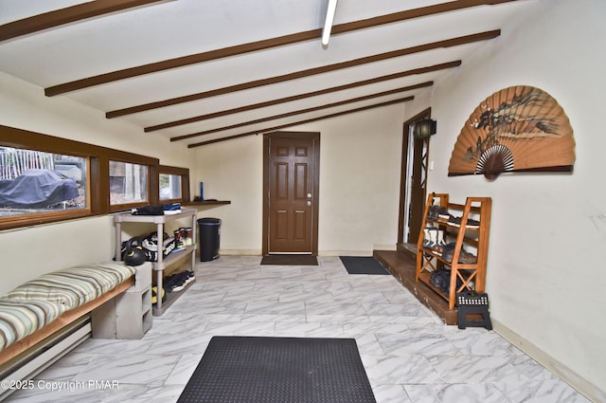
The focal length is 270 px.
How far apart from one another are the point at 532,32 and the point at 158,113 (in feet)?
10.8

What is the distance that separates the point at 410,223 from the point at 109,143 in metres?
4.26

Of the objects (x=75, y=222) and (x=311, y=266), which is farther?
(x=311, y=266)

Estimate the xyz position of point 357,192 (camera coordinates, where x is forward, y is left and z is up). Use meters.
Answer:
(4.72, -0.97, 0.17)

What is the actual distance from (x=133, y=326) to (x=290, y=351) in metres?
1.29

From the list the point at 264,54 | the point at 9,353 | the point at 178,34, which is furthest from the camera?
the point at 264,54

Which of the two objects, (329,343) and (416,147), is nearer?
(329,343)

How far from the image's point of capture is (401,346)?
212 cm

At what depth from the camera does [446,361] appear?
194cm

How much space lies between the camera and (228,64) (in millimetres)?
2057

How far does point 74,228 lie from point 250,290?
1.82 m

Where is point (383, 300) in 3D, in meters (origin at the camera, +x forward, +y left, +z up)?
(2.98, -0.91, -1.10)

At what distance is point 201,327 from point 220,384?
0.77 meters

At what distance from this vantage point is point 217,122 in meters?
3.49

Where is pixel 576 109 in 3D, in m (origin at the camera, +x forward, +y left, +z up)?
(1.71, -1.75, 0.59)

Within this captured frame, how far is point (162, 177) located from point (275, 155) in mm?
1813

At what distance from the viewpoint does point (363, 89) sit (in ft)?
10.9

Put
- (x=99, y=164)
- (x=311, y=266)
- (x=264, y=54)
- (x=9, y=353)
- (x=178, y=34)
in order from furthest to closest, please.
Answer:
(x=311, y=266)
(x=99, y=164)
(x=264, y=54)
(x=178, y=34)
(x=9, y=353)

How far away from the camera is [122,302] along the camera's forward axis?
2.14 m

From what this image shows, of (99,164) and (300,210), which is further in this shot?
(300,210)

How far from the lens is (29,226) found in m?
1.76

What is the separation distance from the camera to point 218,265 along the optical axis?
4164mm

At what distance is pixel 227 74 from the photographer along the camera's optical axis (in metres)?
2.21
